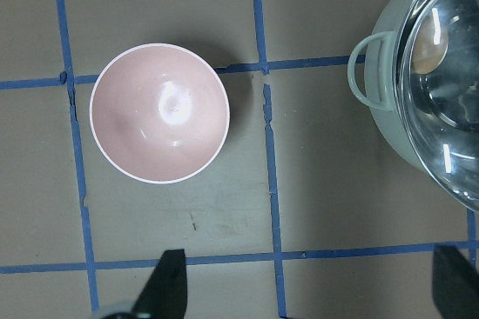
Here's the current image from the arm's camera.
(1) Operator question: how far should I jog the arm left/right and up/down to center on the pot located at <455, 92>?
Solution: 18.3 centimetres to the right / 4.8 centimetres up
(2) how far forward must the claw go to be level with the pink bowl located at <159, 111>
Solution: 32.8 centimetres
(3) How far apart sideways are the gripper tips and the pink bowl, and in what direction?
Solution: 15.3 centimetres to the left
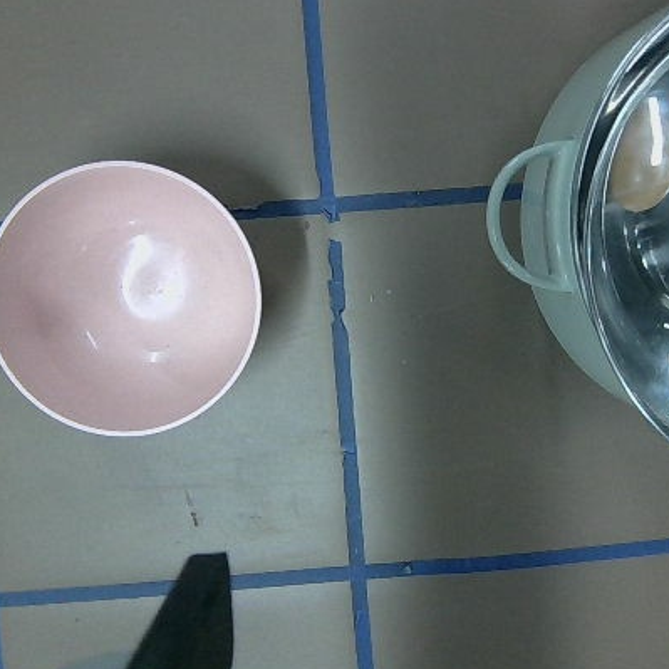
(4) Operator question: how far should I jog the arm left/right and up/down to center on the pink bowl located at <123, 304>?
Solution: 18.6 centimetres to the left / 1.4 centimetres up
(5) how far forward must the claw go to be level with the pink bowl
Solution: 31.9 centimetres
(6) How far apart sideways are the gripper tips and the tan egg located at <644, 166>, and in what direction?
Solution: 11.9 centimetres to the right
